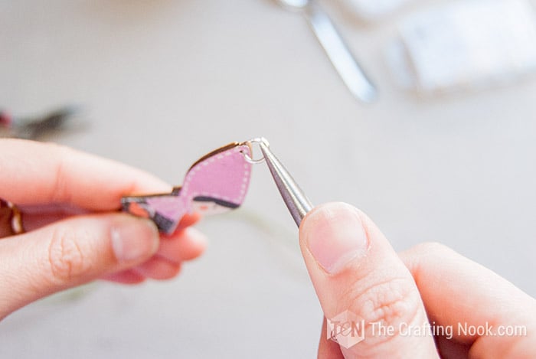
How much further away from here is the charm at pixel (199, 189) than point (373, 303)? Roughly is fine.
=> About 3 cm
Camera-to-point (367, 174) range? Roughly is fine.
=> About 20 cm
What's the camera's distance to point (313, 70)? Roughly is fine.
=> About 21 cm
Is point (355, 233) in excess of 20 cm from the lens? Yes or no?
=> No
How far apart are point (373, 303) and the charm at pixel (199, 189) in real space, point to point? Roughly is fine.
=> About 4 cm
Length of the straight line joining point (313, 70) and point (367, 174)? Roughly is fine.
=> About 4 cm
